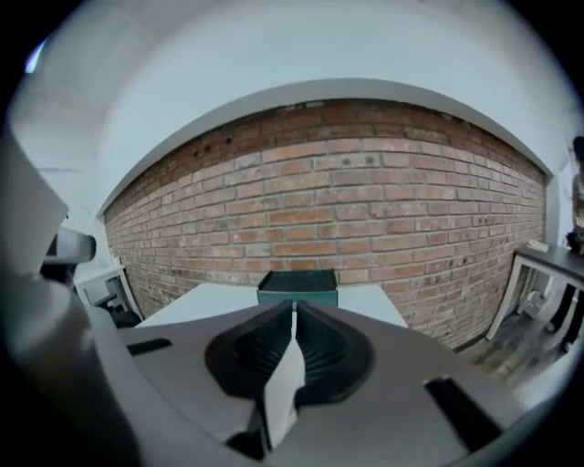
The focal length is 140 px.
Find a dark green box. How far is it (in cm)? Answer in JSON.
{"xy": [296, 285], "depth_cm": 42.2}
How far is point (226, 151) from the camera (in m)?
0.502
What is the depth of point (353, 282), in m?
0.485
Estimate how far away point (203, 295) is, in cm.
50.5
